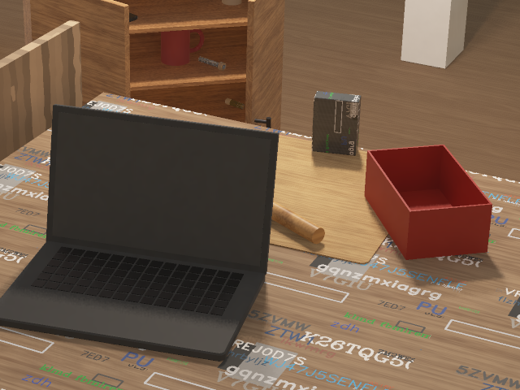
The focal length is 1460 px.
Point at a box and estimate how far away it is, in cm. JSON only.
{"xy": [335, 123], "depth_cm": 233.0}
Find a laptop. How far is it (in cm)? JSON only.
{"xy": [149, 233], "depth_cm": 201.3}
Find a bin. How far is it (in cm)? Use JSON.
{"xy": [427, 189], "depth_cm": 224.1}
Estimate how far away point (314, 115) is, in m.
2.332
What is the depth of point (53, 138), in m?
2.018
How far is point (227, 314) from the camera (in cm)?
189.1
